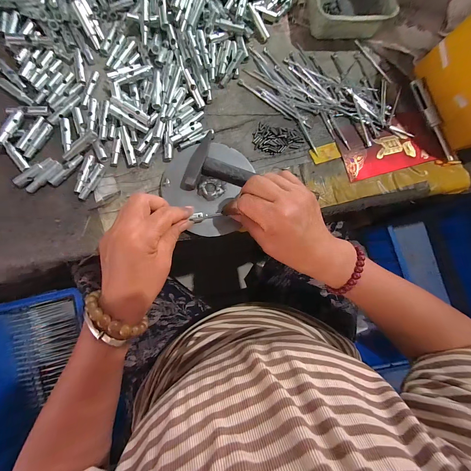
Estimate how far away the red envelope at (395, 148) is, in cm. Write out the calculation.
Edges: (341, 157), (433, 134)
True size ≈ 14.2 cm
Apparent size = sqrt((433 - 341)^2 + (157 - 134)^2) = 95 px
Focal length ≈ 230 px
Distance from the camera = focal length * true size / apparent size = 230 * 14.2 / 95 = 34.4 cm
